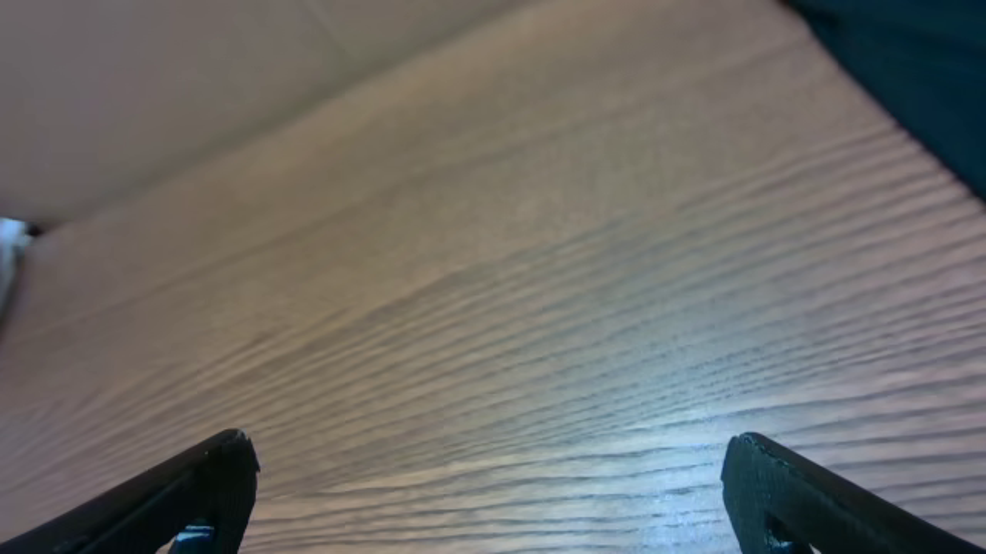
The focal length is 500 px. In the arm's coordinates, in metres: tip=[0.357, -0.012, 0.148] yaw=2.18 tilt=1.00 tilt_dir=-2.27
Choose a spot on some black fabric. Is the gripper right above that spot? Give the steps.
Black fabric: pixel (905, 43)
Spot straight below the gripper: (623, 518)
Error right in the image ≈ 0.179 m
Error up in the image ≈ 0.227 m
Image right, in the arm's axes = (cos(yaw), sin(yaw)) = (cos(2.18), sin(2.18)) = (-0.572, 0.820)
Image up, in the arm's axes = (-sin(yaw), cos(yaw)) = (-0.820, -0.572)
Move = error right × image right + error up × image up = 0.179 × (-0.572, 0.820) + 0.227 × (-0.820, -0.572) = (-0.289, 0.017) m
Target = tip + move = (0.357, -0.012) + (-0.289, 0.017) = (0.068, 0.005) m
Length of the move = √((-0.289)² + 0.017²) = 0.289 m
Lined up (within 0.02 m)? 0.289 ≥ 0.02, so no
